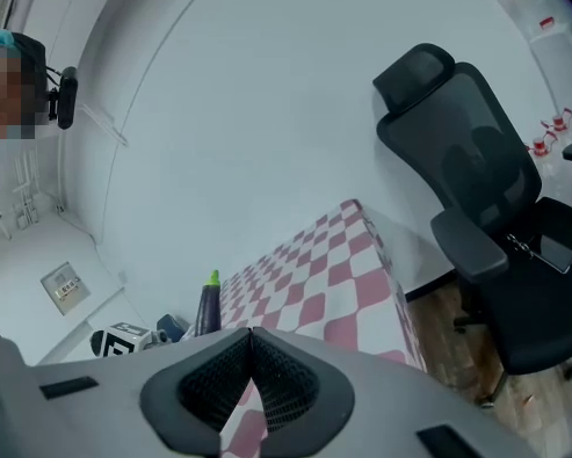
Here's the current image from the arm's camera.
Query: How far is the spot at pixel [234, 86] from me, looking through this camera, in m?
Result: About 0.688 m.
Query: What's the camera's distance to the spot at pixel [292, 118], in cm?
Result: About 71.9 cm.
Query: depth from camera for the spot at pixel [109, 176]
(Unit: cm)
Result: About 105.9 cm.
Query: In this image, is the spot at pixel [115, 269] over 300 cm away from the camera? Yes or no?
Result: No.
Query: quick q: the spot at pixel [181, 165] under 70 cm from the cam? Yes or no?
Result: No.
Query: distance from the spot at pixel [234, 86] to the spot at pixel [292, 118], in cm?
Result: About 32.7 cm.
